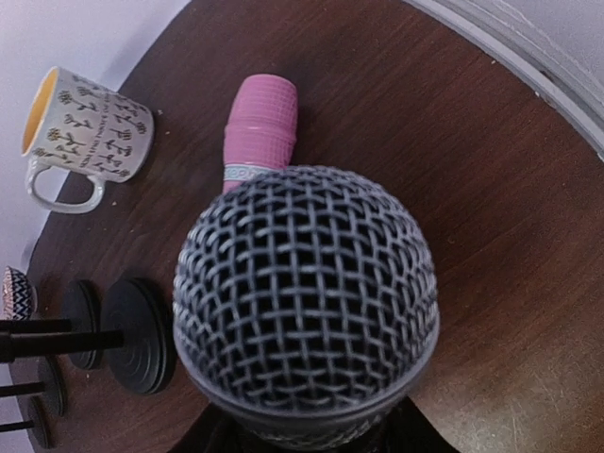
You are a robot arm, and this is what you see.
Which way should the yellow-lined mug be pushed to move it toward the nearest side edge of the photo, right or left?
left
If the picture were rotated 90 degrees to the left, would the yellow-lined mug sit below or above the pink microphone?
below
